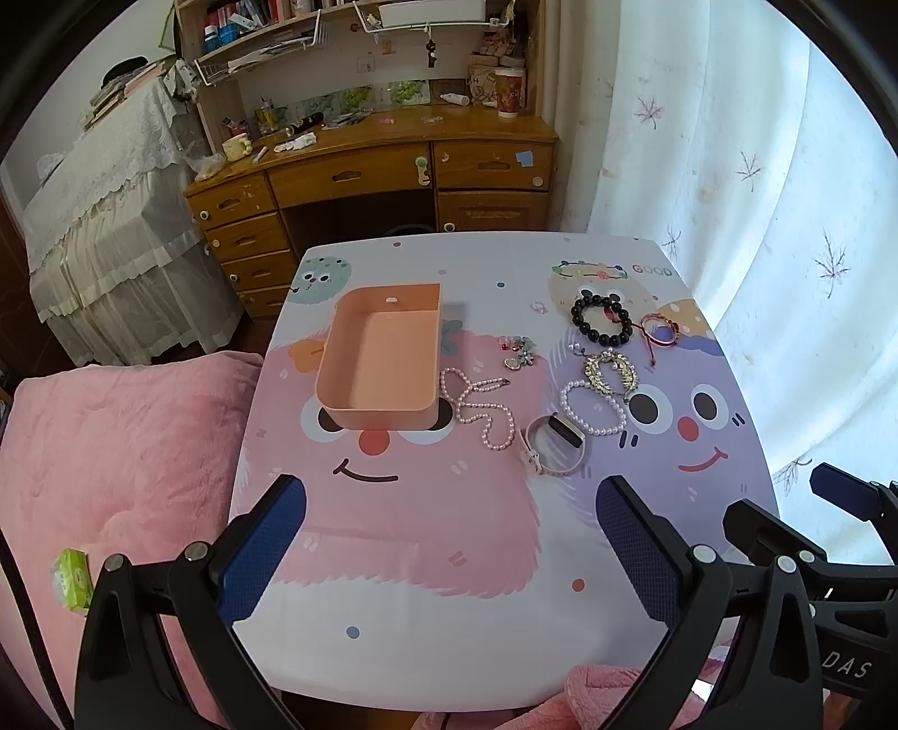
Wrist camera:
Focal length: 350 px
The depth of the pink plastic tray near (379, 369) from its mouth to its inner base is 42 mm.
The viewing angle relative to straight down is 36°.
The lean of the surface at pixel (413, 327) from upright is 88°.
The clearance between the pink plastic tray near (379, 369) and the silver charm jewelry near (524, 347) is 74 mm.
